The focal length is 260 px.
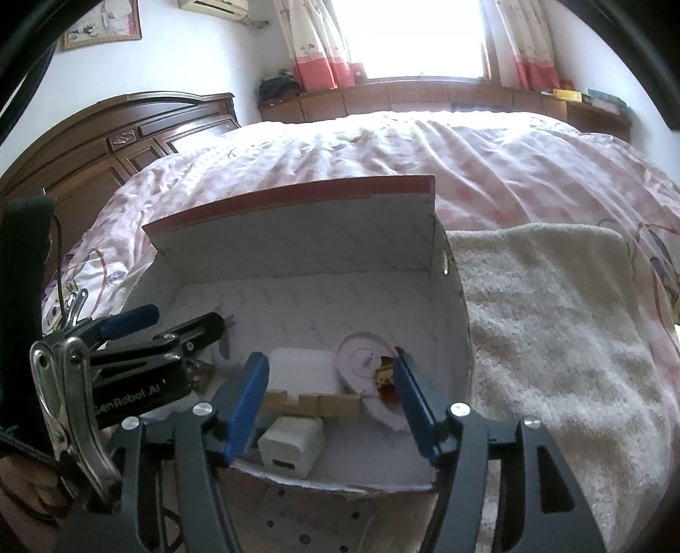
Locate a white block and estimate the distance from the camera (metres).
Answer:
[304,370], 0.150 metres

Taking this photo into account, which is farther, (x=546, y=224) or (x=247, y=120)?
(x=247, y=120)

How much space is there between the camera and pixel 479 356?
149 mm

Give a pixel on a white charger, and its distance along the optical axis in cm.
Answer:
(293,442), 10.6 cm

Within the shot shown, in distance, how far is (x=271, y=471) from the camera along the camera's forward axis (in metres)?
0.111

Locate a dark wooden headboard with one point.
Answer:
(119, 140)

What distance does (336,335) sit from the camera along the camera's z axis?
0.613 feet

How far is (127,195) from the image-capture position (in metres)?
0.497

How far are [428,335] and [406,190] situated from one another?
0.319ft

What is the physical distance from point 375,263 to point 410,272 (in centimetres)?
3.1

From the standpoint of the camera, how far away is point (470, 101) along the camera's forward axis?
1.484 metres

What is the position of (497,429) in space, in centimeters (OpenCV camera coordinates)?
(5.6, 4.5, 6.4)

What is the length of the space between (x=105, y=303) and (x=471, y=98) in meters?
2.533

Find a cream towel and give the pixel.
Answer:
(552, 340)

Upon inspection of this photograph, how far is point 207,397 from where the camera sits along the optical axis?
17.4 cm

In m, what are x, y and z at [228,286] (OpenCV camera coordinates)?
(-0.102, -0.005, 0.254)

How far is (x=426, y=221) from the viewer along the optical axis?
164 millimetres

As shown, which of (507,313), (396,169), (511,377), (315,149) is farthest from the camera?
(315,149)

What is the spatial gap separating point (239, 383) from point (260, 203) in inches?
5.33

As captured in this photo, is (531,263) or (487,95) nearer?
(531,263)

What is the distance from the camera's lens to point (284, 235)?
0.202m

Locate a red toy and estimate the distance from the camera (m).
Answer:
(384, 380), 0.141 m

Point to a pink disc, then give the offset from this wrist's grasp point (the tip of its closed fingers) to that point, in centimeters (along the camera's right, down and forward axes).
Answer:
[365,361], offset (2.2, 0.6, 2.3)
